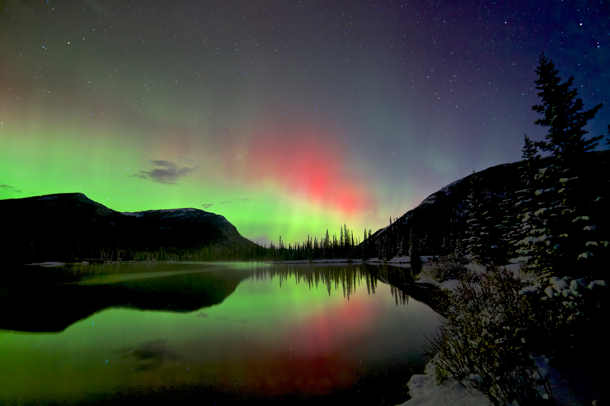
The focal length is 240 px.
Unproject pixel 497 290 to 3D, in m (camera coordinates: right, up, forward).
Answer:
(7.60, -3.45, 9.46)

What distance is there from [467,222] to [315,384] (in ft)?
117

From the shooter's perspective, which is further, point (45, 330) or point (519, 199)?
point (519, 199)

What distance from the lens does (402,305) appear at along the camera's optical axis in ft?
79.1

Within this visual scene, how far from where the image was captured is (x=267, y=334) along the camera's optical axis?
17531 mm

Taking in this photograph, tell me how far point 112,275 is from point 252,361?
224ft

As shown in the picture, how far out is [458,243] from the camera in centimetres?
5047

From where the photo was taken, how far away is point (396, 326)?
57.4 feet

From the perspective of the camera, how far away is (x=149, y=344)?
15656mm

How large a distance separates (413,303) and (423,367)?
1496 cm

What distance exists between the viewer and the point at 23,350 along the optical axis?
1460cm

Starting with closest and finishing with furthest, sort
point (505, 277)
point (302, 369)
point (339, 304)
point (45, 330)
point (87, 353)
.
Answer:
point (505, 277) < point (302, 369) < point (87, 353) < point (45, 330) < point (339, 304)

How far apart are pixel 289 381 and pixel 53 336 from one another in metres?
18.2

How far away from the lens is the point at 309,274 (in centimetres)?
6700

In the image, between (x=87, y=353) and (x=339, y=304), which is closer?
(x=87, y=353)

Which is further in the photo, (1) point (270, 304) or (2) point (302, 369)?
(1) point (270, 304)

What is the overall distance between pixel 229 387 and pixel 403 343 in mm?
9901

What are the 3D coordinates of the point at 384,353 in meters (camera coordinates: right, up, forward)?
(4.32, -8.22, 13.08)

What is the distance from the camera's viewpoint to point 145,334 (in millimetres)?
17422

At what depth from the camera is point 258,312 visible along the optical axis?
80.2ft

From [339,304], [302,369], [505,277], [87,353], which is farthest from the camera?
[339,304]

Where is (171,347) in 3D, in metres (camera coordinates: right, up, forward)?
(-8.36, -9.04, 14.97)

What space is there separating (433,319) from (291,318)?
11828 mm
